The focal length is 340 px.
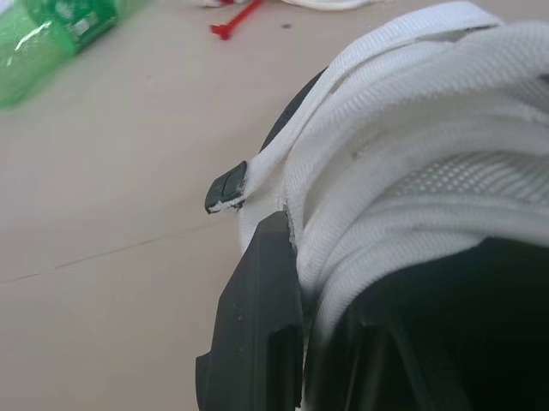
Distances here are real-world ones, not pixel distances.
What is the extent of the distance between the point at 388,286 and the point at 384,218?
1.2cm

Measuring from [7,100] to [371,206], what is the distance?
36.0 centimetres

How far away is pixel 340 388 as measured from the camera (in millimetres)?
61

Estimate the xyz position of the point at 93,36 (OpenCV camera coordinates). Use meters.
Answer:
(-0.185, -0.164, 0.336)

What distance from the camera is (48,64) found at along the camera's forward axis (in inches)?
12.38

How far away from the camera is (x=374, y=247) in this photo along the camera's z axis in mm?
61

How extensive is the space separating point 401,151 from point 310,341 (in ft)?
0.128

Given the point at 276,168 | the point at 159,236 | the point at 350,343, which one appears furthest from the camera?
the point at 159,236

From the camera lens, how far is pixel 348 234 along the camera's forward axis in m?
0.063

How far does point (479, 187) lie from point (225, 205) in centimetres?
7.9

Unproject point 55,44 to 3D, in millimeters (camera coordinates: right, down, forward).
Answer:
(-208, -145, 314)

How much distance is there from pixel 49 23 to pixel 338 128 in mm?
361

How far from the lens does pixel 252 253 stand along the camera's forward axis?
70mm

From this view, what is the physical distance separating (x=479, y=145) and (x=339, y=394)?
5.2 centimetres

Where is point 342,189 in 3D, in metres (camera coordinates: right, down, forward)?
(0.013, -0.002, 0.066)

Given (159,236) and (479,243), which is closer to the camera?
(479,243)

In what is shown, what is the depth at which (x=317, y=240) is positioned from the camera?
0.215ft

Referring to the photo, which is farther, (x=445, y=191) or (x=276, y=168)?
(x=276, y=168)

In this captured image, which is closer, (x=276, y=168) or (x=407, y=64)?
(x=407, y=64)

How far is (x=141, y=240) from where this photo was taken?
0.180m

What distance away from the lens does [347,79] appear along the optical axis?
0.075m

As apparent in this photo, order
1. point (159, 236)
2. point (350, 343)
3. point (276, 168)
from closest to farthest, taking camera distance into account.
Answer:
point (350, 343), point (276, 168), point (159, 236)

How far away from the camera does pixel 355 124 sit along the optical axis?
2.51 inches
